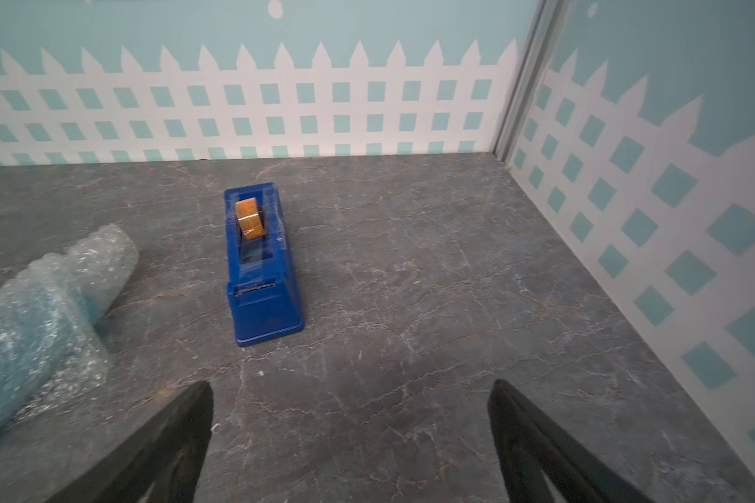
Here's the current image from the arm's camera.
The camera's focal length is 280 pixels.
Fingertips to the blue bottle located at (20, 322), what's the distance in inches? Roughly is fine.
11 inches
